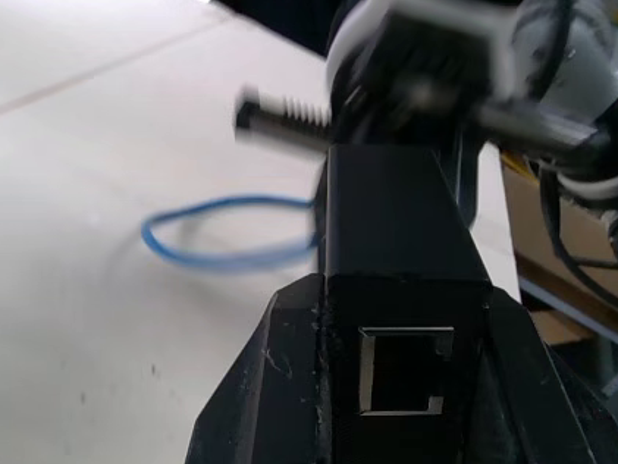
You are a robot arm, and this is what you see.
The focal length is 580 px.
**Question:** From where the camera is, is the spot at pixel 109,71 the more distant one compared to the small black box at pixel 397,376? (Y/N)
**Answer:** Y

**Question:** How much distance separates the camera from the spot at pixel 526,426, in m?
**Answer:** 0.061 metres

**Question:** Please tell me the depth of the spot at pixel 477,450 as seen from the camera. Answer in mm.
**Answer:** 74 millimetres

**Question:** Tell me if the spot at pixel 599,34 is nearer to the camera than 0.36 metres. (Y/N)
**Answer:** Y

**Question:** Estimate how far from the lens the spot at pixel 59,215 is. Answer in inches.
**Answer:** 12.2 inches

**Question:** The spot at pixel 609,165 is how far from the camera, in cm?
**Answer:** 26.9 centimetres

